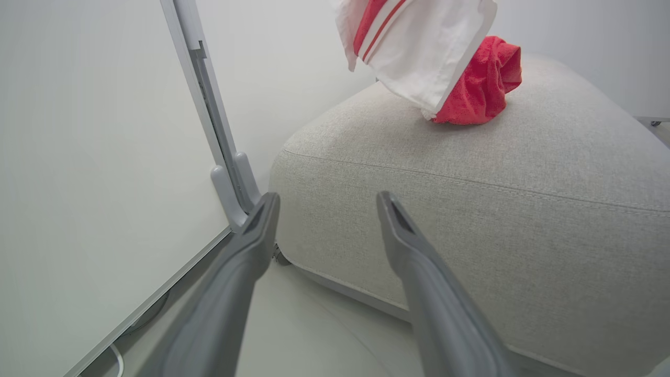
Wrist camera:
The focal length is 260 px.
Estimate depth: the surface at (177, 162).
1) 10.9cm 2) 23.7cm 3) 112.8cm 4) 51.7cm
4) 51.7cm
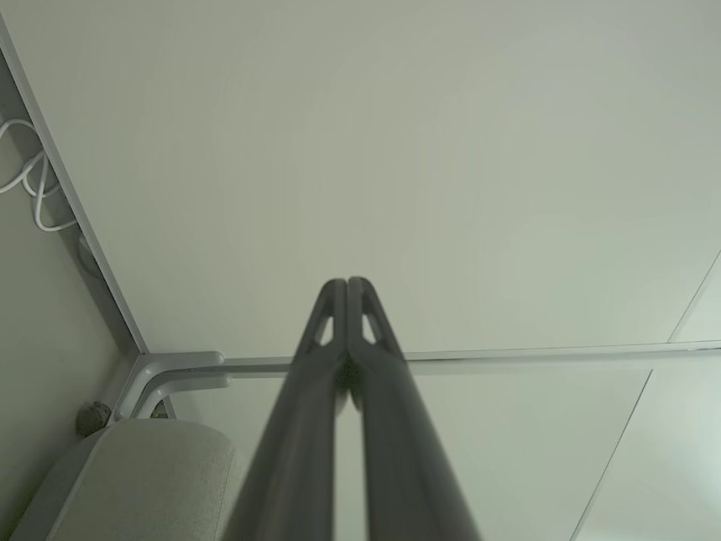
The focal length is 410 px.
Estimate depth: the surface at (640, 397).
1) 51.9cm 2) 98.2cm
2) 98.2cm
